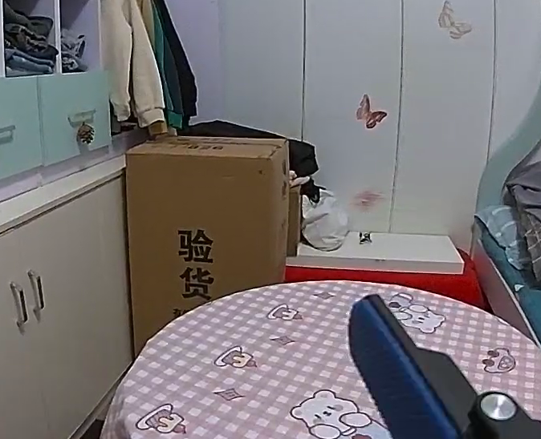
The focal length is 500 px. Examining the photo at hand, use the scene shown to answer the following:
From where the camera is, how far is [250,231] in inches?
54.94

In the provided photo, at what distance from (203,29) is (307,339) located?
1521mm

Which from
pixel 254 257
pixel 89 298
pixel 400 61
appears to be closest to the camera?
pixel 89 298

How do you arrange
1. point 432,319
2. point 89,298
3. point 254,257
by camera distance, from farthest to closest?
point 254,257 → point 89,298 → point 432,319

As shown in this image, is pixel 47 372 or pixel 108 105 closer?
pixel 47 372

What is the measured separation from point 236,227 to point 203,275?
0.605 feet

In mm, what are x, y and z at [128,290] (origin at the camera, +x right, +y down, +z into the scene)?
(-448, 233, 1525)

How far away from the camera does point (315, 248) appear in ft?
6.180

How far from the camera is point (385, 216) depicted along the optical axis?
204.9cm

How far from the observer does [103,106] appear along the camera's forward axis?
4.667 feet

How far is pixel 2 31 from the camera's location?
957 mm

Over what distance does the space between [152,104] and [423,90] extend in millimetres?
1077

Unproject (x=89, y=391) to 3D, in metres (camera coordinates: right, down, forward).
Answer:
(-0.510, 0.522, 1.330)

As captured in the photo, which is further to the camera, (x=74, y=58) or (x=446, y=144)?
(x=446, y=144)

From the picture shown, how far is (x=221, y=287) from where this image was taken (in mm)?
1457

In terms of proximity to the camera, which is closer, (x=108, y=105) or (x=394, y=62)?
(x=108, y=105)

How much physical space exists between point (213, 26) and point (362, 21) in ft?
1.975

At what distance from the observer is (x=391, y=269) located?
1778mm

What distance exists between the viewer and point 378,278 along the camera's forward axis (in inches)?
69.78

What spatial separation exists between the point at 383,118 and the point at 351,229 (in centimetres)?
47.6

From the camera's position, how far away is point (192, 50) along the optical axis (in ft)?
6.160

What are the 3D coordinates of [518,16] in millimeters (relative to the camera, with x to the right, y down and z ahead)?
(1064, -778, 1725)

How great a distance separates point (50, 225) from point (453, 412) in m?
1.129
